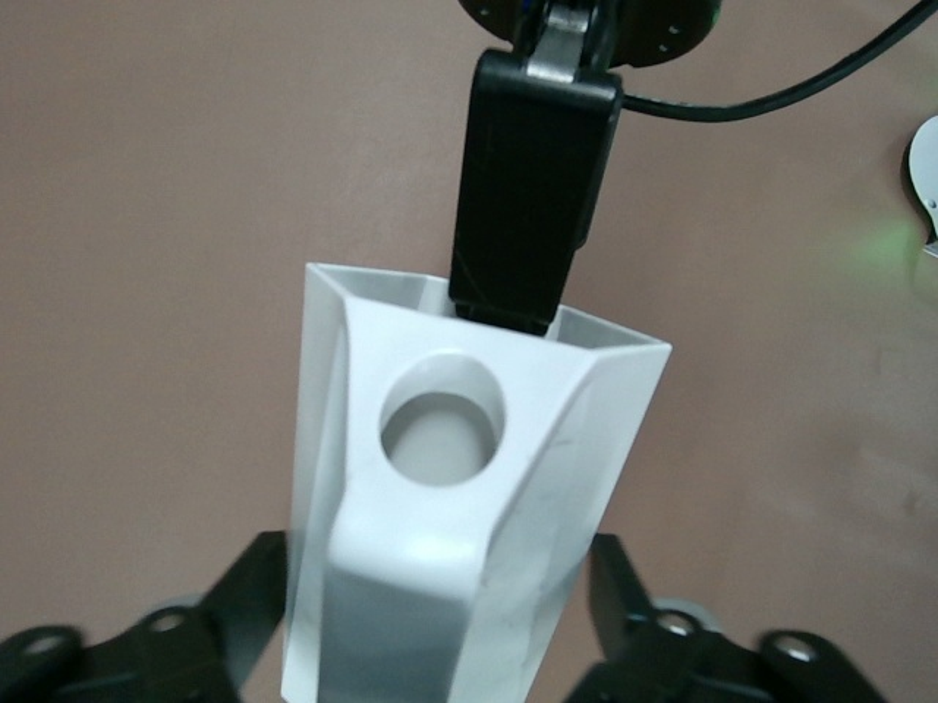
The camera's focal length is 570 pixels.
**Question:** teleop check: sideways distance from claw to the cup at pixel (456, 513)? Answer in a sentence.
**Answer:** Compared with the fingertips, the cup at pixel (456, 513) sits off to the side by 0.8 cm right.

**Question:** I'd like to know the vertical offset, gripper frame, from my fingers' line to the cup at pixel (456, 513). Answer in a sentence.
**Answer:** In the wrist camera image, the vertical offset of the cup at pixel (456, 513) from the gripper's pointing line is 4.1 cm up.

